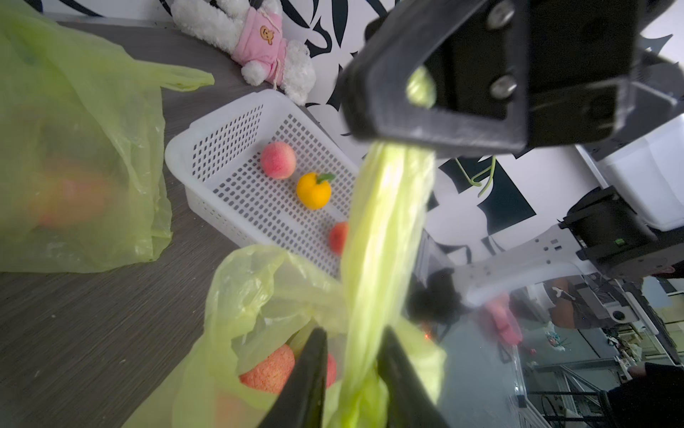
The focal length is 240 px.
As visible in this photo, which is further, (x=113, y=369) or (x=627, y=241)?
(x=627, y=241)

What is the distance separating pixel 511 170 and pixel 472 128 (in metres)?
0.683

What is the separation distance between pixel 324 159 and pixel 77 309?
1.247 feet

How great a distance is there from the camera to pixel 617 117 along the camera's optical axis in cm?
7.7

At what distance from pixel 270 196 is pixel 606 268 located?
1.640ft

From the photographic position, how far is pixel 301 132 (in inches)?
18.43

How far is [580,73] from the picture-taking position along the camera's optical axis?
3.15 inches

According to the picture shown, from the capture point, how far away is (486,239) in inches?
29.62

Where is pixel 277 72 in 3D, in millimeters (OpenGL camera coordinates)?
(-171, 300, -577)

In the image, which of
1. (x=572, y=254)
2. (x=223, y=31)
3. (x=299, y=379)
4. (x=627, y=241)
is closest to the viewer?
(x=299, y=379)

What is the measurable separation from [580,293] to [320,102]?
0.924 metres

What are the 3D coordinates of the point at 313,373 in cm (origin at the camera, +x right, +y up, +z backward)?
(-1.0, -4.3, -6.6)

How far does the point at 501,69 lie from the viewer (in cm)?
8.1

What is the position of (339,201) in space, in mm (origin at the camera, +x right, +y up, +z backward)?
(-20, 9, -526)

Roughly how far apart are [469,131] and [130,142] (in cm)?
26.2

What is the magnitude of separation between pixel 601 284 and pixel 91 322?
1055 millimetres

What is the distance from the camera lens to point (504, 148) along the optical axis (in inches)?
3.34

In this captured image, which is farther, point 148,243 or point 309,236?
point 309,236

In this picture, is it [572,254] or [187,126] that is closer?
[572,254]

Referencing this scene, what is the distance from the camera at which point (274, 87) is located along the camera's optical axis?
1.935ft

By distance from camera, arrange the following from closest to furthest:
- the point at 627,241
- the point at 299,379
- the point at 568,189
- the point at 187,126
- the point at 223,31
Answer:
1. the point at 299,379
2. the point at 627,241
3. the point at 187,126
4. the point at 223,31
5. the point at 568,189

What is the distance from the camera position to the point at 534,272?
359mm

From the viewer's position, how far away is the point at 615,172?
0.206 metres
